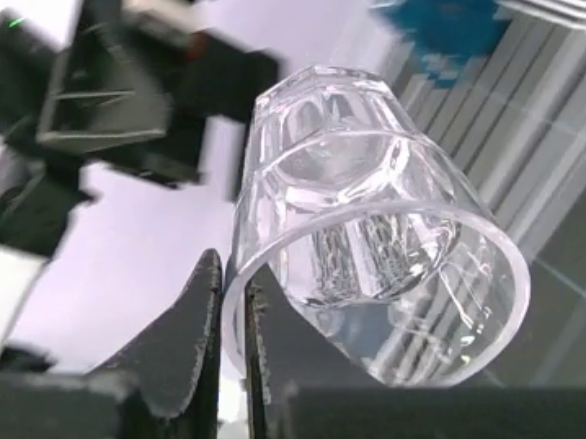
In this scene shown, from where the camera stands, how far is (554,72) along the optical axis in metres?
0.590

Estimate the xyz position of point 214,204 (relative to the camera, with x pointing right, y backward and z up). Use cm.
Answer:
(-11.3, -91.4, 2.2)

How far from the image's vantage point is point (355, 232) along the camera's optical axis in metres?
0.154

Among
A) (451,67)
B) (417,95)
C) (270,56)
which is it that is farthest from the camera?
(417,95)

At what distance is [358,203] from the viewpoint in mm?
119

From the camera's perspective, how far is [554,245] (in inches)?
21.81

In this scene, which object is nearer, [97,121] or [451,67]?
[97,121]

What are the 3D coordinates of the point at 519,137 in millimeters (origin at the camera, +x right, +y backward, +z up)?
(212, -610, 77)

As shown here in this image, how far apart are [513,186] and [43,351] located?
2.283 feet

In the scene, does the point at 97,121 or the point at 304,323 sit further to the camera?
the point at 97,121

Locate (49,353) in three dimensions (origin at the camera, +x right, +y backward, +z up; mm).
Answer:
(-361, -934, -198)

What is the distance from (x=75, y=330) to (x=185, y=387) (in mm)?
920

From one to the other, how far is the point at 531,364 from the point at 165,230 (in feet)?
1.748

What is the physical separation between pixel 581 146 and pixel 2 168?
18.17 inches

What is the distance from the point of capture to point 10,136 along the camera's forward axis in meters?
0.389

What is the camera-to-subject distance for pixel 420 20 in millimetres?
615

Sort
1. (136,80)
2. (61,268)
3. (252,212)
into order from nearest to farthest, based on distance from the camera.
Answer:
(252,212)
(136,80)
(61,268)

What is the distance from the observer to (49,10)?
0.726 m

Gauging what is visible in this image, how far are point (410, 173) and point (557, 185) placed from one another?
1.584 ft

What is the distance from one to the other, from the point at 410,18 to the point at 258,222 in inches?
21.09

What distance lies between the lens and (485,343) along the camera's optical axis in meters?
0.136

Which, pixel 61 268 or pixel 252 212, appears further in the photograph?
pixel 61 268

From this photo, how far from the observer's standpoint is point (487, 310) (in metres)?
0.138
